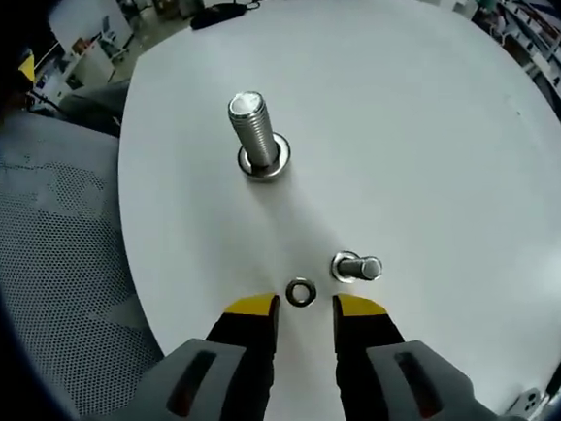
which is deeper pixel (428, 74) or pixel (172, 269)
pixel (428, 74)
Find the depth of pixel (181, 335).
12.5 cm
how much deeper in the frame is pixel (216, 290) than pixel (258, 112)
4.4 cm
